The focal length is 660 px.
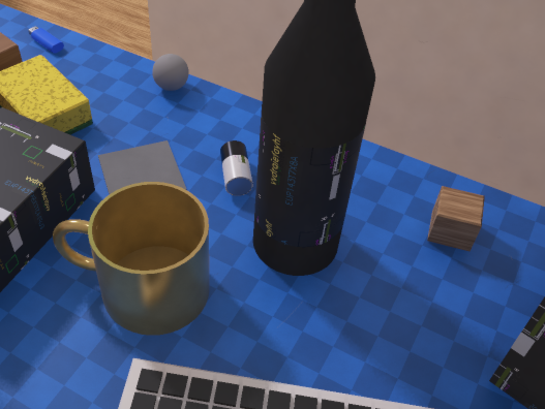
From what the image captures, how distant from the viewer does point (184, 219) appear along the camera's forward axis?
21.10 inches

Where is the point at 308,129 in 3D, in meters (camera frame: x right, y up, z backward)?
(0.024, 0.050, -0.444)

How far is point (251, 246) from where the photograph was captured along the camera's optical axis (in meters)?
0.585

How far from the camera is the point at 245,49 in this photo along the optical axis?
1.147 m

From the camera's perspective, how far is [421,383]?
50.8 centimetres

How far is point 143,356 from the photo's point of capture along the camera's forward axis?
0.505 meters

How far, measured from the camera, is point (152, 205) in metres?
0.532

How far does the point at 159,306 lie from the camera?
48.9cm

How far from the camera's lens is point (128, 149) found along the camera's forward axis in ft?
2.146

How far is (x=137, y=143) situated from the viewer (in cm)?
66.5
